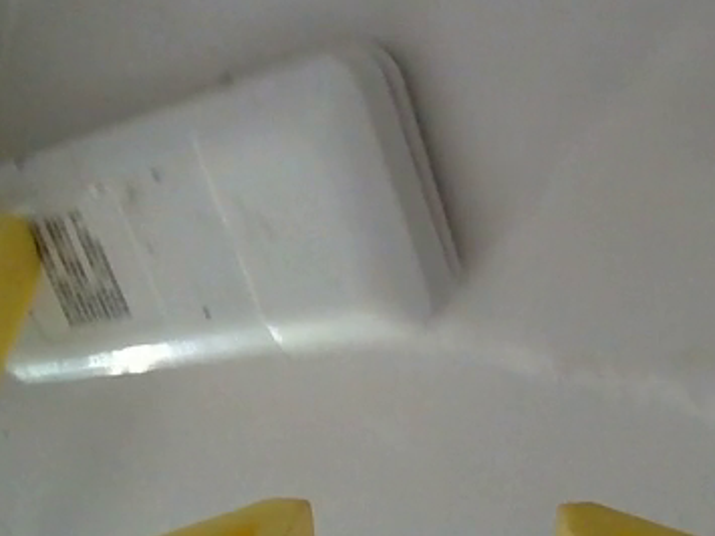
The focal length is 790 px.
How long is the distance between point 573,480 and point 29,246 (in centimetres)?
12.7

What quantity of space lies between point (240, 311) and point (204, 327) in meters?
0.01

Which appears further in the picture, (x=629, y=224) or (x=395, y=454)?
(x=395, y=454)

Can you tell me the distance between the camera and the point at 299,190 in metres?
0.14

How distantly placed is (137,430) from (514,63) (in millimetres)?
139

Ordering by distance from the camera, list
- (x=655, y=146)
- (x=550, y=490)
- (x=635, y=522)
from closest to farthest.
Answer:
(x=635, y=522) < (x=655, y=146) < (x=550, y=490)

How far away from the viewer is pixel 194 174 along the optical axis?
0.517 feet

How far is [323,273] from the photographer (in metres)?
0.15

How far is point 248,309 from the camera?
161 millimetres

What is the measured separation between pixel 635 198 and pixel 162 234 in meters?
0.09

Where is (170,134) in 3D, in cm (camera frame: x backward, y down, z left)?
(-15.8, -2.6, 3.6)

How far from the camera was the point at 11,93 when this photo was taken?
193 mm

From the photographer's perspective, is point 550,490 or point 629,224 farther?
point 550,490

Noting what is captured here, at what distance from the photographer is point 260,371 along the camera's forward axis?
0.613 ft

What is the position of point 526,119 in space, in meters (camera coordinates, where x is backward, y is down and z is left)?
(-0.138, -0.026, -0.030)

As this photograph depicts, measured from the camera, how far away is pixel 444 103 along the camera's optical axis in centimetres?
14.4

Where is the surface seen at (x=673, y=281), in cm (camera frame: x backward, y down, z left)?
(-13.5, 0.2, -5.6)

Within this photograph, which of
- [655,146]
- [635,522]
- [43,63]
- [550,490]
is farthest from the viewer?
[43,63]

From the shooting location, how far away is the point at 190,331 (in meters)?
0.17

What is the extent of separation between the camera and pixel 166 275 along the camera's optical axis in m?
0.17

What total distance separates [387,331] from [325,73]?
4.9 cm

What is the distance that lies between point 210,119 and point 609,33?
7.4 centimetres

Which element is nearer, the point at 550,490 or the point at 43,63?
the point at 550,490
